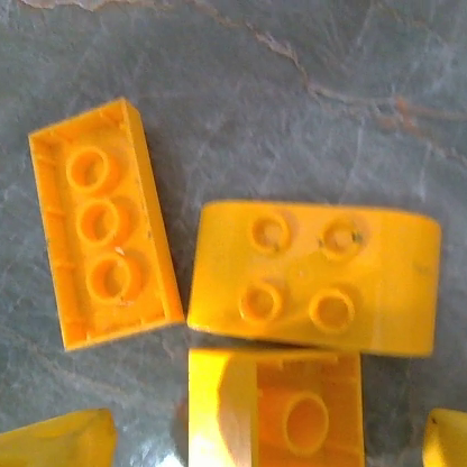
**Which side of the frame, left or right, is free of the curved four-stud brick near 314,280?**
left

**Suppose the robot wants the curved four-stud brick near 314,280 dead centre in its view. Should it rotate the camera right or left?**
right

